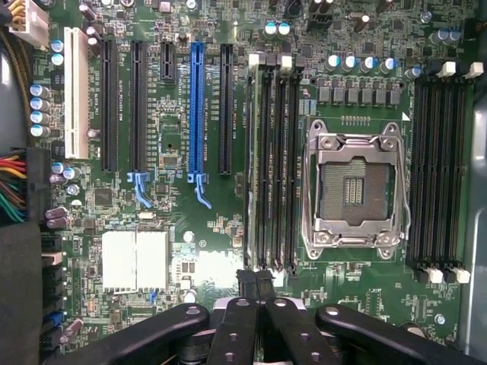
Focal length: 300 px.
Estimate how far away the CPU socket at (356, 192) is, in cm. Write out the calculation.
Actual span ≈ 8.4 cm
Opposite edges: (356, 134), (356, 247)
Span in the image = 247 - 134 = 113 px
Distance = focal length · actual span / span in the image = 300 · 8.4 / 113 = 22.3 cm
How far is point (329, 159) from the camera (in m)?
0.214
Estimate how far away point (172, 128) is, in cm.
21.6
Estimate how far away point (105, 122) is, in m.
0.208
